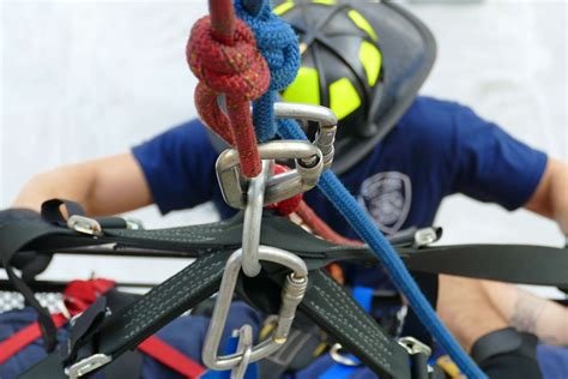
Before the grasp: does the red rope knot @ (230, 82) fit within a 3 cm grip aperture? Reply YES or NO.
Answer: NO
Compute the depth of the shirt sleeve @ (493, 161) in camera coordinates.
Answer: roughly 169.6 cm
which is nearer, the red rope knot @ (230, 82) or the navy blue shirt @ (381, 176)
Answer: the red rope knot
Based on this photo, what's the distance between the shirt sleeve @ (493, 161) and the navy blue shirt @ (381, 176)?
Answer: roughly 16.7 cm
